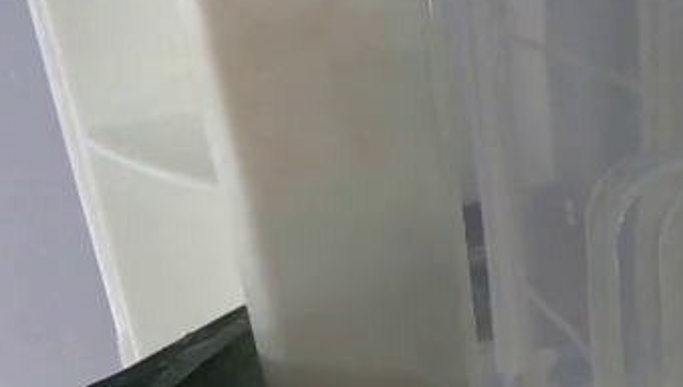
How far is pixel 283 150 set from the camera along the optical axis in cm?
10.9

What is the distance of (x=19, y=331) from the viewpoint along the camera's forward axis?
623 millimetres

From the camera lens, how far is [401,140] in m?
0.112

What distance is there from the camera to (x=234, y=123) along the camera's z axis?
108mm

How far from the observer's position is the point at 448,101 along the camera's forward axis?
0.368ft

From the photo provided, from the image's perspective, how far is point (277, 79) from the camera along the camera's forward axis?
10.7cm

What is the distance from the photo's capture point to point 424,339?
12.1 centimetres

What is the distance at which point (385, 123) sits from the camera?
0.111 m
